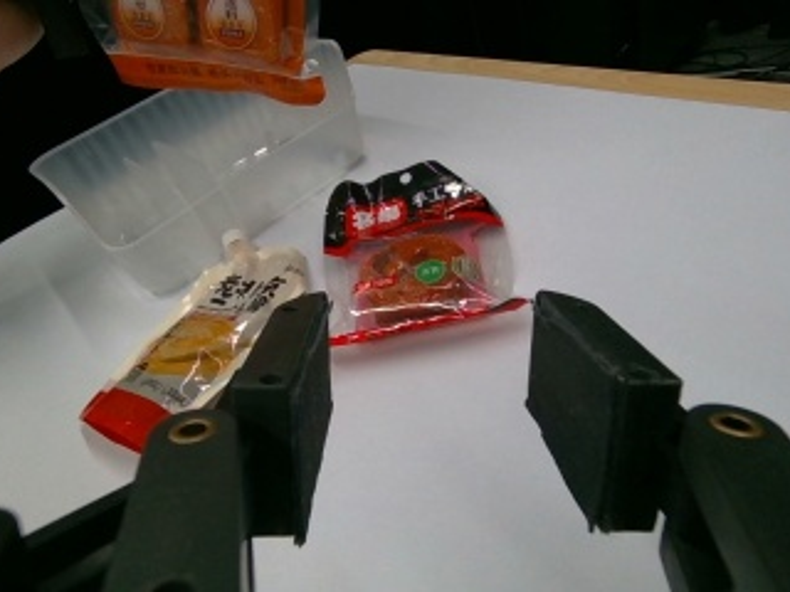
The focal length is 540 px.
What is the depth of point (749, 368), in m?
0.219
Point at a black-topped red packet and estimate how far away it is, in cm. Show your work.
Location: (415, 240)
Endpoints: (327, 266), (501, 228)
Size in the image = sqrt((501 - 327)^2 + (266 - 228)^2) = 178 px
Physical size ≈ 11.2 cm
Depth = focal length * physical size / size in the image = 540 * 11.2 / 178 = 34.0 cm
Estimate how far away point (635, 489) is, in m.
0.073
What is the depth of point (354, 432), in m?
0.253
